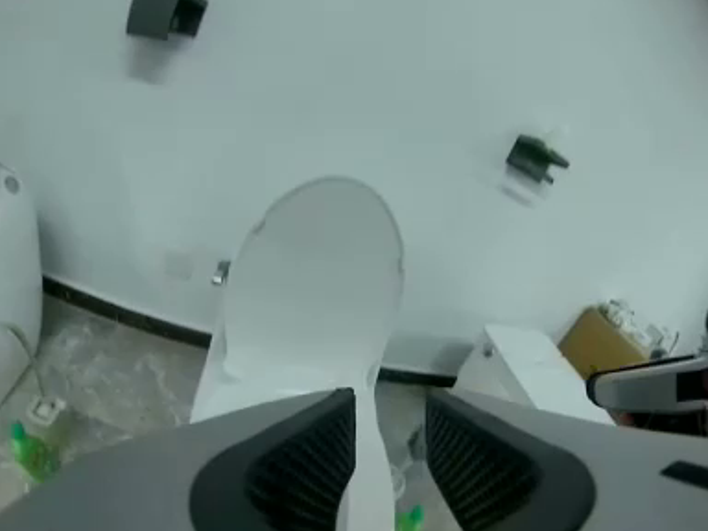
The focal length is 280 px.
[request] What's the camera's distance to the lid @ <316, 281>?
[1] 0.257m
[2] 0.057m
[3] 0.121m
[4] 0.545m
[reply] [4]
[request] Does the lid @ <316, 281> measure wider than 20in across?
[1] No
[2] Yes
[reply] [1]
